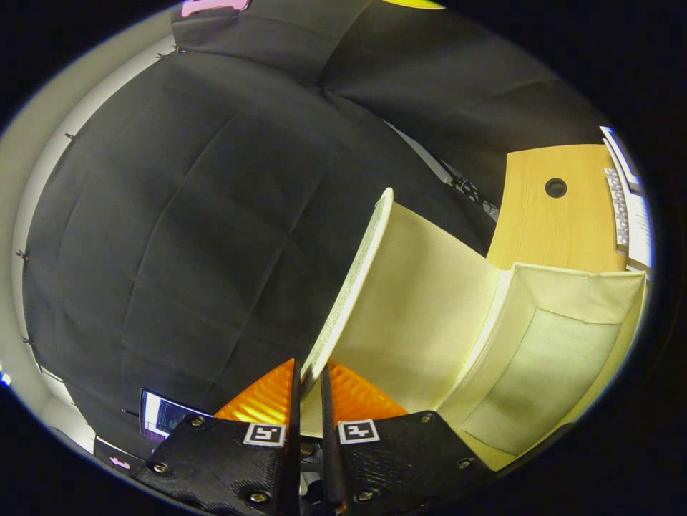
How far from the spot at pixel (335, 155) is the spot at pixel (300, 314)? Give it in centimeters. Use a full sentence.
A straight line from the spot at pixel (300, 314) to the spot at pixel (335, 155) would be 60.0 centimeters long.
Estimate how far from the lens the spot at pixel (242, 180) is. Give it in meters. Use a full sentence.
Looking through the camera, the spot at pixel (242, 180) is about 0.630 meters away.
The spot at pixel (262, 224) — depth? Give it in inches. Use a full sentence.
From where the picture was taken, the spot at pixel (262, 224) is about 26.1 inches away.
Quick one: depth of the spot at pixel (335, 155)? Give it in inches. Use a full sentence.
Along the camera's viewing axis, the spot at pixel (335, 155) is 27.6 inches out.
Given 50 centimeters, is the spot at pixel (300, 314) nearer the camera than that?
no
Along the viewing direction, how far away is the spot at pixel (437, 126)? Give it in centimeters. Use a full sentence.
The spot at pixel (437, 126) lies at roughly 60.1 centimeters from the camera.
